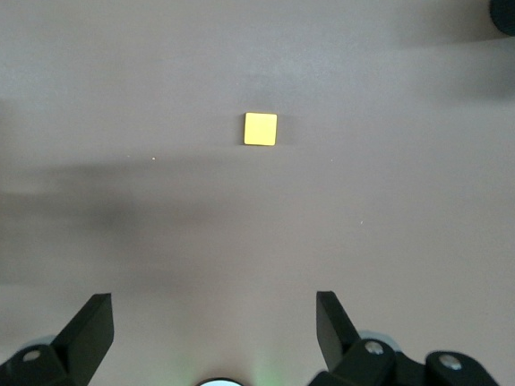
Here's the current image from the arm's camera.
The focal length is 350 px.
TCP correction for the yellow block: right 5.0 centimeters / up 8.0 centimeters
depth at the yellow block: 55.6 centimeters
